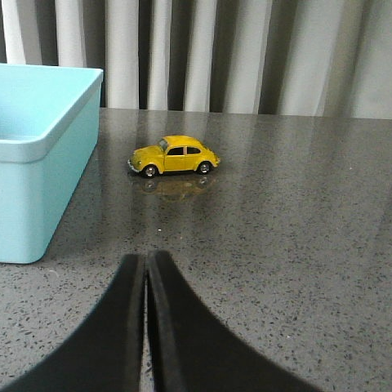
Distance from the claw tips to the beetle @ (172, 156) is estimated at 357 millimetres.
